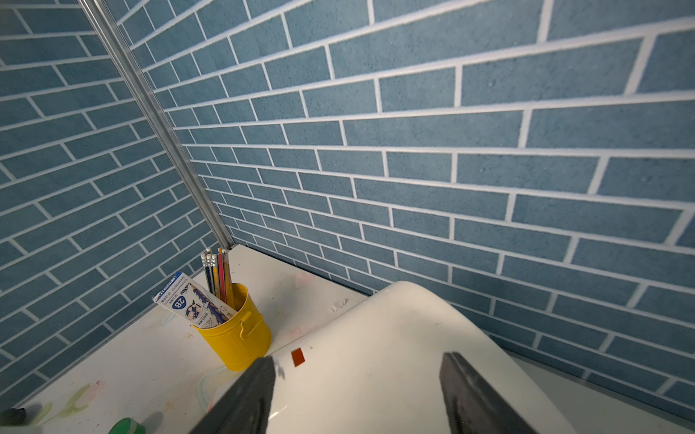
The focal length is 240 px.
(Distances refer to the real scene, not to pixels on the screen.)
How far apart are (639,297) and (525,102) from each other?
0.233 meters

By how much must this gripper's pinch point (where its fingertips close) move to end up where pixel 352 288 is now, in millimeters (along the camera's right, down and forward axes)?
(1, 89, 476)

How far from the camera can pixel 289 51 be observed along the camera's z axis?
1.077 ft

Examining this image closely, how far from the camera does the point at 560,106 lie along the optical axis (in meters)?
0.214

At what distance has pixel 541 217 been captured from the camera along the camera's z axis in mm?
269

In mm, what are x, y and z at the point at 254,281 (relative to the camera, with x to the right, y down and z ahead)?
(-248, 137, 626)

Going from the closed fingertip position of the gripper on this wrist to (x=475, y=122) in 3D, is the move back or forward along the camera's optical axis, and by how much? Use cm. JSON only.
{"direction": "forward", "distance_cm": 16.0}

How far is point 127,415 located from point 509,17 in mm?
728

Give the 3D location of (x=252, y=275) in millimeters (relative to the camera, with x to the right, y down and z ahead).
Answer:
(-263, 125, 649)

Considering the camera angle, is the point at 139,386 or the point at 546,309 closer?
the point at 546,309

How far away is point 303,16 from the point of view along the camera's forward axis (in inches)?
11.56

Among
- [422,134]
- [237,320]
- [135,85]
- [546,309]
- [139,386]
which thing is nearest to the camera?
[422,134]

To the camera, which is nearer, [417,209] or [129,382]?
[417,209]

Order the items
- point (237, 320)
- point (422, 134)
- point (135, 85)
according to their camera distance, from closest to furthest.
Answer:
point (422, 134)
point (237, 320)
point (135, 85)

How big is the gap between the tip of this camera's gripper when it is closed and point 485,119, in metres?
0.255

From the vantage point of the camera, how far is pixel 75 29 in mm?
495

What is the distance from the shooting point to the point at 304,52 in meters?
0.318

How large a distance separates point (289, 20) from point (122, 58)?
0.502 metres

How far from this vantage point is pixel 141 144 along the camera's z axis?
0.607 m

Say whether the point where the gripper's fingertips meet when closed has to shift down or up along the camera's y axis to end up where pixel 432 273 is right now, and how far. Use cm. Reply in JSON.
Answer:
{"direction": "down", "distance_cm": 2.4}

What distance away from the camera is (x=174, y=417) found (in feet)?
1.312

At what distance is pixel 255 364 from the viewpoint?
0.280 feet

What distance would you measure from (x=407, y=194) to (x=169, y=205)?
67.3cm

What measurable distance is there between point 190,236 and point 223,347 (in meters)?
0.458

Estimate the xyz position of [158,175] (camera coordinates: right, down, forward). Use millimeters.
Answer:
(-510, -123, 645)

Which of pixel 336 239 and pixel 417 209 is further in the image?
pixel 336 239

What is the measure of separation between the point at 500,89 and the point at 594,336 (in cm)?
31.5
